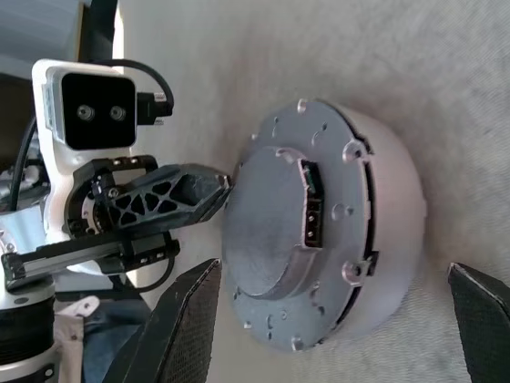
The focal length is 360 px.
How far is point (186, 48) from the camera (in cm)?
30.4
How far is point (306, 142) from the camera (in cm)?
12.7
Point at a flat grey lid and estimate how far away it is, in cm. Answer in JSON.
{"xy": [273, 237], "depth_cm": 12.6}
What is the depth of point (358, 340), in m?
0.143
